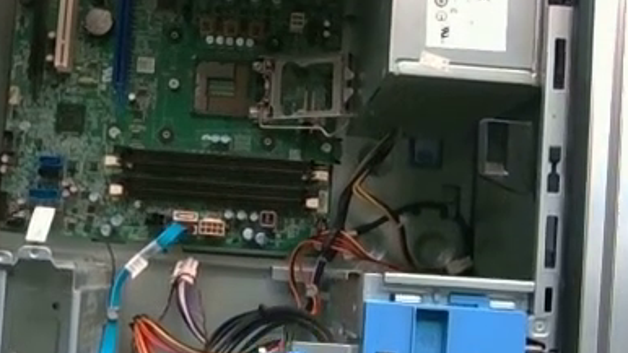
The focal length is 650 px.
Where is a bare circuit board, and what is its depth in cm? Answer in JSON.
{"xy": [181, 91], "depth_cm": 47.4}
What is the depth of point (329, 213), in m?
0.479
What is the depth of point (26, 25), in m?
0.473
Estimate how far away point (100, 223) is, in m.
0.470
